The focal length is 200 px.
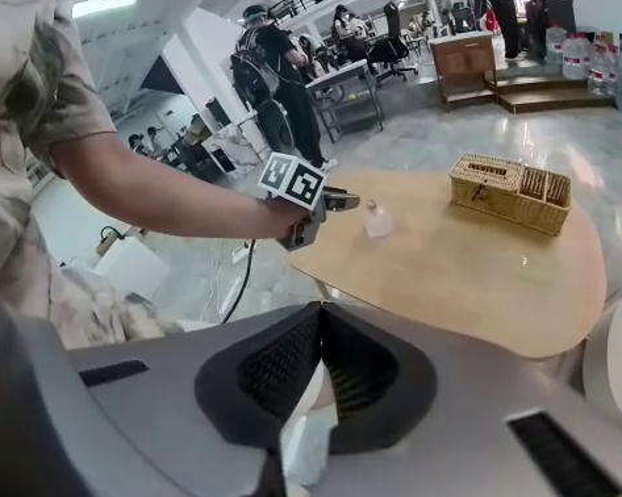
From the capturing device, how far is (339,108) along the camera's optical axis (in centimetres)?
222.9

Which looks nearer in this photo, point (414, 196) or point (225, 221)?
point (225, 221)

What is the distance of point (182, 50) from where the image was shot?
2.300m

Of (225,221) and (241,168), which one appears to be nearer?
(225,221)

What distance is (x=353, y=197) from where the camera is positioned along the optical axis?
0.365 m

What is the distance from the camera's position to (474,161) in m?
0.416

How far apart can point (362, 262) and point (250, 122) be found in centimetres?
350.4

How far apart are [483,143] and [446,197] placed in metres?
1.353

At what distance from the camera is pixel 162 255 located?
2.891 meters

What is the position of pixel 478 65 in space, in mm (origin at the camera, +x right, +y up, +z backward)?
(1681, 1734, -1057)

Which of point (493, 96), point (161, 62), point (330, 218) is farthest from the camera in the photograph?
point (161, 62)

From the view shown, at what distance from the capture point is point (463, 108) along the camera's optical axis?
5.055 ft

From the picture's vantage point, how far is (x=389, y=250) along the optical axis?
1.787ft

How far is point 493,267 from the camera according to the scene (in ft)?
1.200

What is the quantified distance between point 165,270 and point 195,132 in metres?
2.837

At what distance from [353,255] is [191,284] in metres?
1.966

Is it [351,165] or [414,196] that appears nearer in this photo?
[414,196]

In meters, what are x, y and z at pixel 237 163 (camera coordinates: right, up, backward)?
(-1.313, 1.441, -3.169)

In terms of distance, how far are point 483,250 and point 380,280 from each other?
271 millimetres

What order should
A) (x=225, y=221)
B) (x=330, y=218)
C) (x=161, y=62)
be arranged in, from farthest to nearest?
1. (x=161, y=62)
2. (x=330, y=218)
3. (x=225, y=221)

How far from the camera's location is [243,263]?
1.742 meters

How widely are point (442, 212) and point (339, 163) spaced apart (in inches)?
67.27

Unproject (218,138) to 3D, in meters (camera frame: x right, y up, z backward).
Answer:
(-1.556, 1.747, -2.808)
